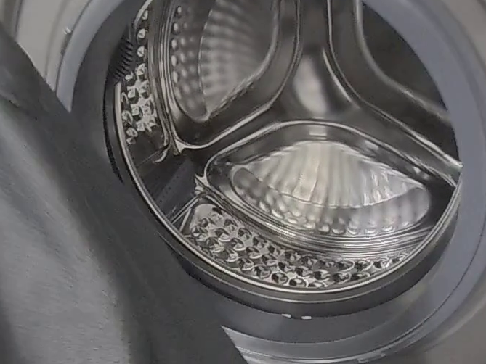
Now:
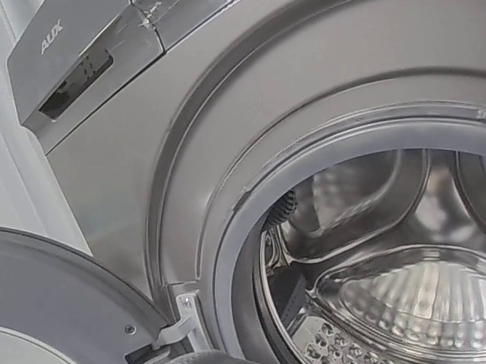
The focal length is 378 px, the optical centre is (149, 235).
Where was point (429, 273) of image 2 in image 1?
[311, 155]
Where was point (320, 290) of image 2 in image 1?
[211, 176]
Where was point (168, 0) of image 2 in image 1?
out of view
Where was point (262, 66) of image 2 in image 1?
out of view
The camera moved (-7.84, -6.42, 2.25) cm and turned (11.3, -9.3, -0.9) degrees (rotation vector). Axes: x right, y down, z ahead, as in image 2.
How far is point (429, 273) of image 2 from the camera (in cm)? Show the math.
Same point in image 1: (311, 155)
Lens distortion: too large to triangulate
Depth by eye ~ 44.6 cm
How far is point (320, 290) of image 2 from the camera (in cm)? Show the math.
Same point in image 1: (211, 176)
Lens distortion: too large to triangulate
Depth by eye ~ 58.3 cm
